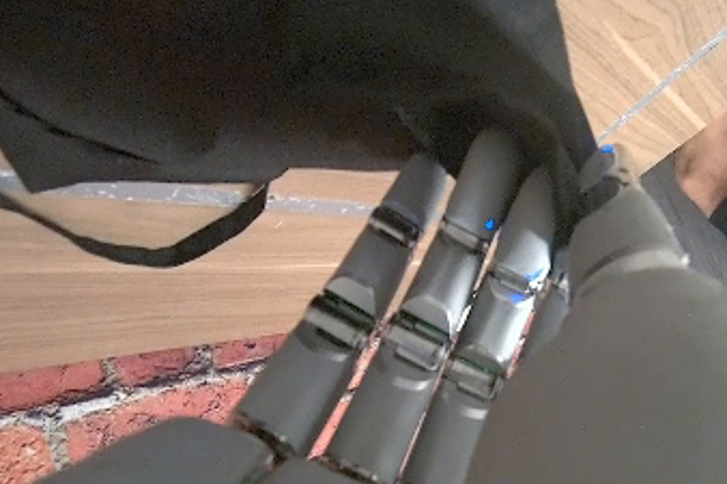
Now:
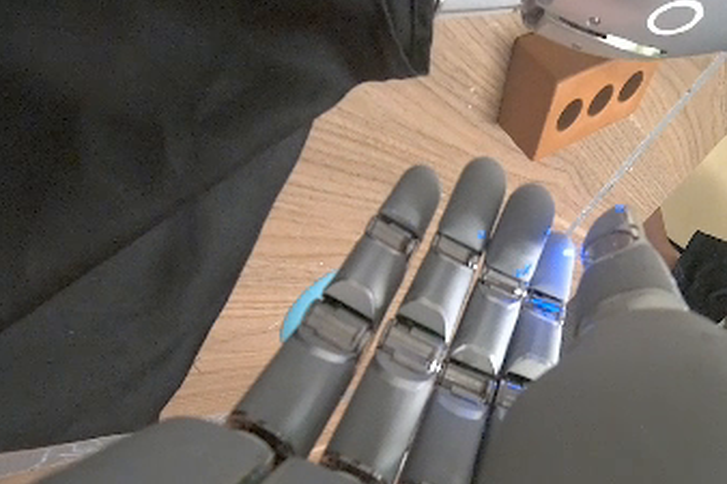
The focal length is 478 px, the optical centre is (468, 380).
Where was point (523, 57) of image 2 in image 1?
out of view
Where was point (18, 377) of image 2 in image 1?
[173, 108]
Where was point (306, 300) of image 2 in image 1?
hidden
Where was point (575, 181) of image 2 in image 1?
[677, 29]
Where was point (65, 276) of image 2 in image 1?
[220, 17]
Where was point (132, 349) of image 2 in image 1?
[258, 106]
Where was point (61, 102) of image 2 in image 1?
out of view
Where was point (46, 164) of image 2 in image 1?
out of view
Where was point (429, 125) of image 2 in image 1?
out of view
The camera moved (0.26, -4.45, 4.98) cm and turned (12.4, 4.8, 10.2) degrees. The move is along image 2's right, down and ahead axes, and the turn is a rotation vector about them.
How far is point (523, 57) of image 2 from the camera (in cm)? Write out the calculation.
In image 1: out of view, so can't triangulate
Depth by eye ~ 27.2 cm
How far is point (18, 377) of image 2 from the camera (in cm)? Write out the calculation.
In image 1: (173, 108)
Lens distortion: small, but non-square pixels can throw off triangulation
Depth by eye ~ 20.7 cm
